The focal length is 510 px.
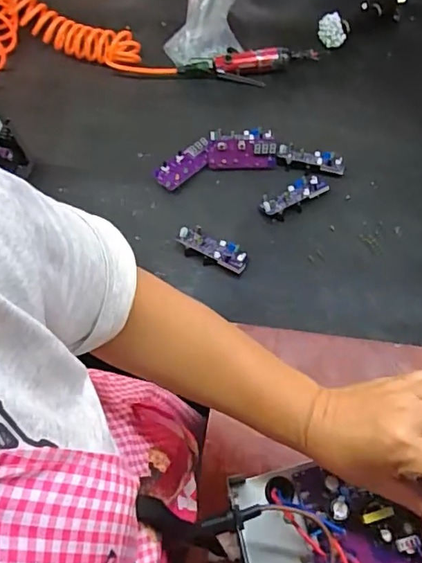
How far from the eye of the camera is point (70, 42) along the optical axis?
96.5 centimetres

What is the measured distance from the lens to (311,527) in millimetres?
445

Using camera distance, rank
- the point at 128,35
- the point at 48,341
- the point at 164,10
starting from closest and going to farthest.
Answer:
the point at 48,341, the point at 128,35, the point at 164,10

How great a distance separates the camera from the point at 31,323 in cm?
24.9

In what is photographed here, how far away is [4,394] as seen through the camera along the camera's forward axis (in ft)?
0.771

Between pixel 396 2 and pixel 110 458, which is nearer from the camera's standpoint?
pixel 110 458

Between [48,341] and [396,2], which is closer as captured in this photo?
[48,341]

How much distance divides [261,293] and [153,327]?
0.348 m

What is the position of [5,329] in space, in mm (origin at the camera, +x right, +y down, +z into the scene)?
(-93, 20, 242)

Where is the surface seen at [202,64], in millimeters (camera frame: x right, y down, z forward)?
(-16, -411, 927)

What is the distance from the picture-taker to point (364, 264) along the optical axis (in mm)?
762

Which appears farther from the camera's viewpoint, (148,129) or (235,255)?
(148,129)

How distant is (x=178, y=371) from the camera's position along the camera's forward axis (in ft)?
1.421

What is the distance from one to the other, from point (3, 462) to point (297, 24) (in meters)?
0.992

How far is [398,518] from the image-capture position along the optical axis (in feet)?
1.449

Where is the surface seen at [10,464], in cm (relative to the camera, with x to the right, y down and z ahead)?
(-8.2, 7.4, 22.5)

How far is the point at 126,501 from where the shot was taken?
0.939 ft

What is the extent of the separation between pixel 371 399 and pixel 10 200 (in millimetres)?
306

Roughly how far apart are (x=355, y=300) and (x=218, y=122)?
0.409 m

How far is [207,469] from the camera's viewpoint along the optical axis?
2.049 feet

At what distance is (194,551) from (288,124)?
0.656m

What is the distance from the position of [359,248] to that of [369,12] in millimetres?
528

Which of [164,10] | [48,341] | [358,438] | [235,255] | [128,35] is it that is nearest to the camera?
[48,341]
